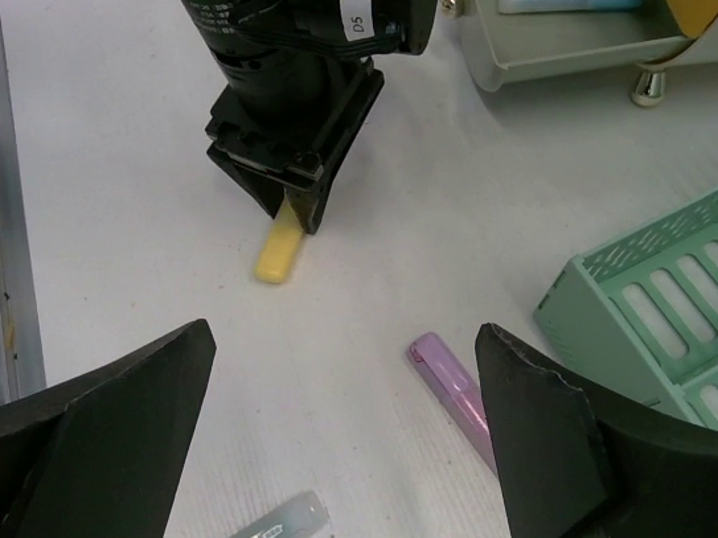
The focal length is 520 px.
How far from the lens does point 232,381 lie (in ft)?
1.146

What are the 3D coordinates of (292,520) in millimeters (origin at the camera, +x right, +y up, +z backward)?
(-40, -153, -310)

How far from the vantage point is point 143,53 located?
0.487 m

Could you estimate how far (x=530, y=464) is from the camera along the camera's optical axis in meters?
0.103

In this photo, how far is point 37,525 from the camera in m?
0.072

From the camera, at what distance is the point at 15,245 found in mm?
415

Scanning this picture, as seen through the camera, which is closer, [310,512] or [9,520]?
[9,520]

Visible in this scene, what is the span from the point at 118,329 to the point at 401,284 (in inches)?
8.09

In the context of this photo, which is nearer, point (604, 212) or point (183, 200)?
point (604, 212)

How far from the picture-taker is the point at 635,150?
0.405 m

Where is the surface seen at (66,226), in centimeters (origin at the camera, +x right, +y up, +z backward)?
(-23.2, 3.3, -41.2)

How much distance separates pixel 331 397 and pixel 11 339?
245 millimetres

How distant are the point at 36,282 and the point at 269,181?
197 millimetres

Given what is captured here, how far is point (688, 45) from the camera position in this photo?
0.335 meters

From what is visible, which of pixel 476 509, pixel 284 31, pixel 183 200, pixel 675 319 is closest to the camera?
pixel 284 31

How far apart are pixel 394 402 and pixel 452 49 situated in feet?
1.035

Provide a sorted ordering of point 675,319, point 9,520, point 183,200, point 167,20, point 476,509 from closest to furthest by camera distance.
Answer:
point 9,520 → point 476,509 → point 675,319 → point 183,200 → point 167,20

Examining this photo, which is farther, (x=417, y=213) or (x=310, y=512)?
(x=417, y=213)

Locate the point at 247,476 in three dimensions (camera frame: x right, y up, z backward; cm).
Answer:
(-7.0, -13.1, -32.3)

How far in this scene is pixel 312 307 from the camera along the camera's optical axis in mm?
368

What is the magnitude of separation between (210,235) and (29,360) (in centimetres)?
15.6

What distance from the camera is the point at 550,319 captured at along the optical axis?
32.8 centimetres

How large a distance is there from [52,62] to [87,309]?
0.878ft
